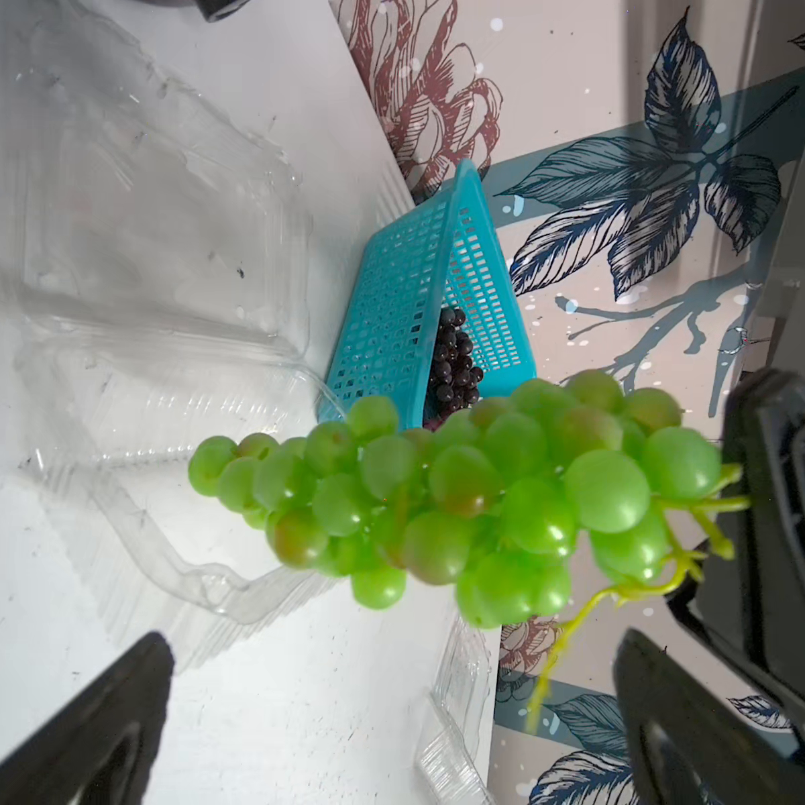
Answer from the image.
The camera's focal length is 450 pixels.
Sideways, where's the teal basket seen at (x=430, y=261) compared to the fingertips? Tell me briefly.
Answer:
Roughly 31 millimeters right.
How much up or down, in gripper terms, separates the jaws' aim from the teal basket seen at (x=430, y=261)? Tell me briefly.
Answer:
17 millimeters up in the tool frame.
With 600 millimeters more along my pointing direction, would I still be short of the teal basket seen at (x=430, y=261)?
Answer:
No
